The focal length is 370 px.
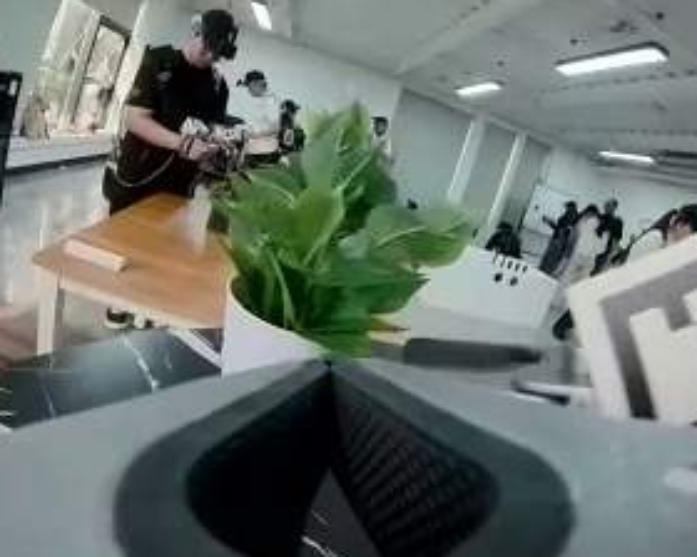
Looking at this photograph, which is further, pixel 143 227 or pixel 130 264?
pixel 143 227

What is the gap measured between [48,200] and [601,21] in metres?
4.980

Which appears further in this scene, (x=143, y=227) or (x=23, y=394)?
(x=143, y=227)

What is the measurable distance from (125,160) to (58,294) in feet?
2.862

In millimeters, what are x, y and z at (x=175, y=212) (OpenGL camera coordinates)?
(-746, 262, -1511)

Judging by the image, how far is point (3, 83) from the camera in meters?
1.742

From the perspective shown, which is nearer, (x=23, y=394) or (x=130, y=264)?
(x=23, y=394)

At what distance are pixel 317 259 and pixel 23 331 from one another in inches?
64.96

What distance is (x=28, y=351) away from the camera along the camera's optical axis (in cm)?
119.1

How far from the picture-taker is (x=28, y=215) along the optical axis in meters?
2.369

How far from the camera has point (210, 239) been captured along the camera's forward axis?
4.566 feet

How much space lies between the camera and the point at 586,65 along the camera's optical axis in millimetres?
2581

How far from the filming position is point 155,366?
322 mm

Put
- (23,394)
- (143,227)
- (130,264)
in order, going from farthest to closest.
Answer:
(143,227)
(130,264)
(23,394)

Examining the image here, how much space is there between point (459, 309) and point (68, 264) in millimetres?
3777

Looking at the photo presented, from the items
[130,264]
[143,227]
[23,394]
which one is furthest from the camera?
[143,227]

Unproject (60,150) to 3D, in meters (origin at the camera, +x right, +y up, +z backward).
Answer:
(-3.237, 1.279, -3.387)

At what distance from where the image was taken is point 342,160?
344 millimetres

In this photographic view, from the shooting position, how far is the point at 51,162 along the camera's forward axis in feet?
10.855

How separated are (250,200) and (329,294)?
0.320 feet

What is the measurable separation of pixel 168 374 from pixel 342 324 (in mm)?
162

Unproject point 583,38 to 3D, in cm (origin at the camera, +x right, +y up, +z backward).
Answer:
(222.3, 207.1, -267.1)

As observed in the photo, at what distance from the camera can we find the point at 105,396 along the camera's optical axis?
267mm
